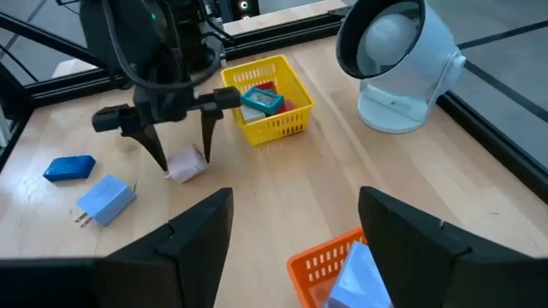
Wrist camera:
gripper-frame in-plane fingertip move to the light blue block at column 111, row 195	220 millimetres left; 123 millimetres down
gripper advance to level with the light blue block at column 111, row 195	219 millimetres
